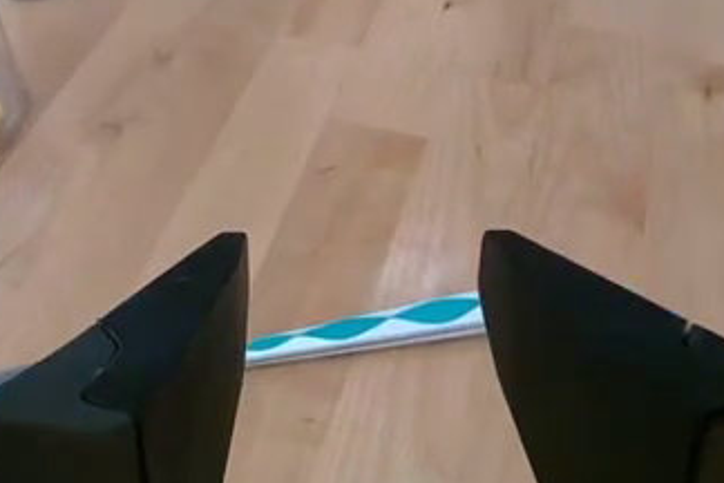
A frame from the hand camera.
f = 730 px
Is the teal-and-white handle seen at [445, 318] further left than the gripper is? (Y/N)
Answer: N
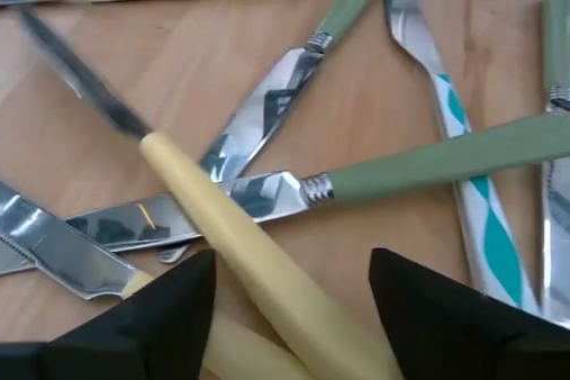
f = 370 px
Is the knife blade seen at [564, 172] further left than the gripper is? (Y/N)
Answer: N
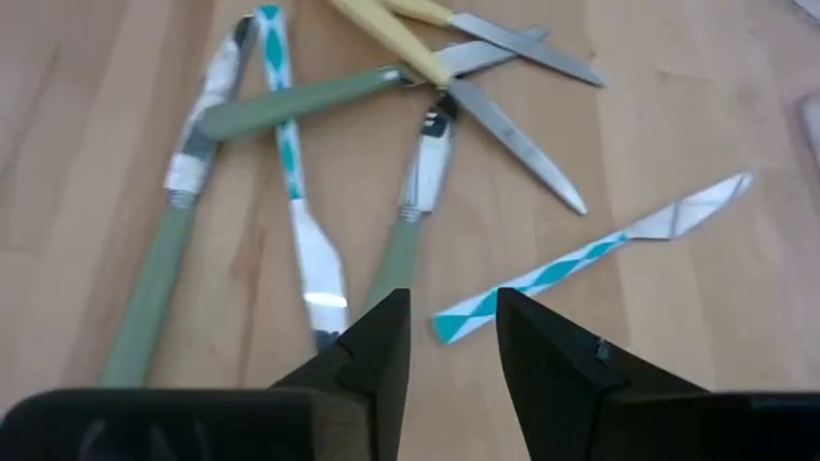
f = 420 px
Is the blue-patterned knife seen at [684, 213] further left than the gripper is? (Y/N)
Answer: N
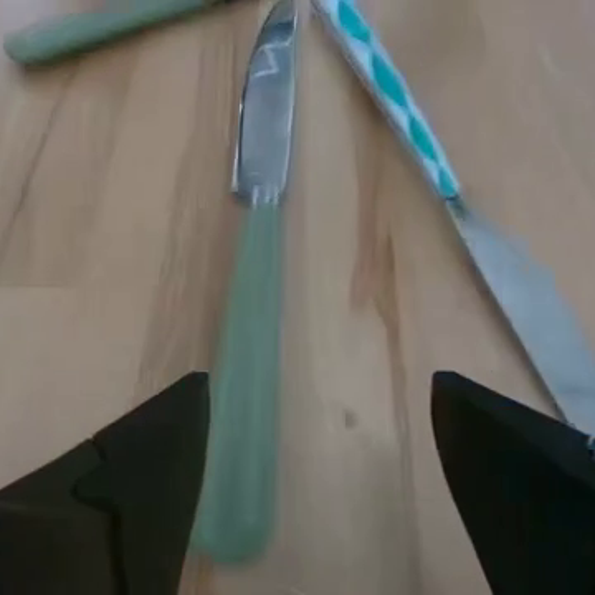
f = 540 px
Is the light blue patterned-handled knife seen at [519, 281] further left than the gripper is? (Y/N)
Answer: N
